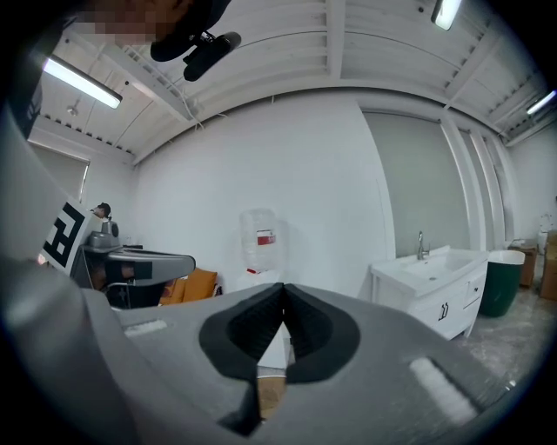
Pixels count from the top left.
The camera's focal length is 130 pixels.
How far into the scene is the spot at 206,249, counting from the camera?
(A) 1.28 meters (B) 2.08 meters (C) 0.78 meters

(A)

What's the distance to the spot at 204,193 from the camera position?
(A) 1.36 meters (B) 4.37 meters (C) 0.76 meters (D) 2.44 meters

(A)

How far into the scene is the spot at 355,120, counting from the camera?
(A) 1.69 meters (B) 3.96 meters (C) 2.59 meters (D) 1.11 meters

(D)

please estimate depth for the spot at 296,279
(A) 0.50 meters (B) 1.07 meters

(B)

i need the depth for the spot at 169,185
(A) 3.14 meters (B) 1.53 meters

(B)

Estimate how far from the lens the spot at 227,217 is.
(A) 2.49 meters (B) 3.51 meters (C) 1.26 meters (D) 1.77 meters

(C)

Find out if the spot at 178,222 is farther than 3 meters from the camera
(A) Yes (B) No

(B)

